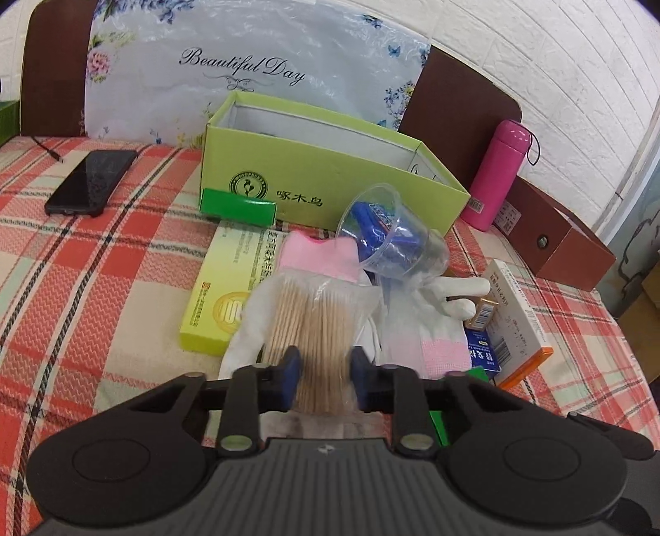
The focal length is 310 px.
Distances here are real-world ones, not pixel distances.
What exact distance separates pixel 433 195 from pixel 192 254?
24.0cm

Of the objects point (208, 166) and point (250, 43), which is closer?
point (208, 166)

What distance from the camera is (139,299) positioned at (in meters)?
0.19

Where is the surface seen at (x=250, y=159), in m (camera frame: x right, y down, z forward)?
(-0.066, -0.105, 0.252)

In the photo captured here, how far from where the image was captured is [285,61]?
328mm

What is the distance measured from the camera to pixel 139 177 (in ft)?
0.94

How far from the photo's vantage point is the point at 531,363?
21.0 centimetres

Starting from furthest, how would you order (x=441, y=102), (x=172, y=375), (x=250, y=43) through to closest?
(x=441, y=102) > (x=250, y=43) > (x=172, y=375)

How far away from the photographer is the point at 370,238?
10.04 inches

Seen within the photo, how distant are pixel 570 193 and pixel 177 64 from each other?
82.9cm

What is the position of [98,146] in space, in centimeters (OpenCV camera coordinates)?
(-31.9, -18.5, 31.4)

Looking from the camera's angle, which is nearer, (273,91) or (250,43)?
(250,43)

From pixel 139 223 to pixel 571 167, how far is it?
0.80 meters

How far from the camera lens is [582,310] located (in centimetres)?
43.9

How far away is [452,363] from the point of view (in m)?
0.22

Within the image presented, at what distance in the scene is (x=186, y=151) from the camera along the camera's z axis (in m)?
0.36

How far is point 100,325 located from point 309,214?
0.22 metres

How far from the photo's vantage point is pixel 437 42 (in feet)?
1.10

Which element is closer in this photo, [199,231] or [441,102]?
[199,231]

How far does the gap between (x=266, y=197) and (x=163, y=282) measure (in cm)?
12.8

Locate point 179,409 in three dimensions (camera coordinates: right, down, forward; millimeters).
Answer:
(-39, 35, 70)

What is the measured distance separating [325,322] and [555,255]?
45.4 centimetres

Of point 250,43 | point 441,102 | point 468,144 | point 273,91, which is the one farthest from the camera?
point 468,144
